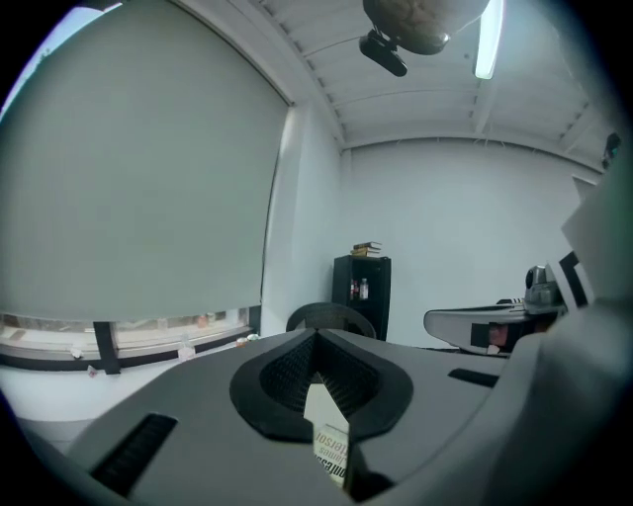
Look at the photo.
Question: How much distance lies between pixel column 191, row 351 and pixel column 202, row 180, point to point? Report lengths in m. Just the number.
Answer: 0.816

Question: What's the depth to pixel column 191, row 351? Report lengths in m. Just the number.
Answer: 0.415

Question: Judge whether pixel column 293, row 162 lies more than 2 metres away from the camera.
Answer: No

Question: Distance of pixel column 293, row 162 relative to pixel column 179, row 247? Report lengths in m. Just the number.
Answer: 0.998

Question: Looking at this photo, what's the depth of pixel column 246, row 326? Report lengths in m. Just the number.
Answer: 1.013

Question: In this picture, how far from the camera is pixel column 284, row 122? Report lengths in m. Just the number.
Answer: 1.220

Question: Does the gap between the lens and pixel column 202, row 180 exceed 0.26 metres?
Answer: Yes

Question: Checking: how far is pixel column 179, row 247 from my camera right now? Report lengths in m. Just the number.
Answer: 0.553

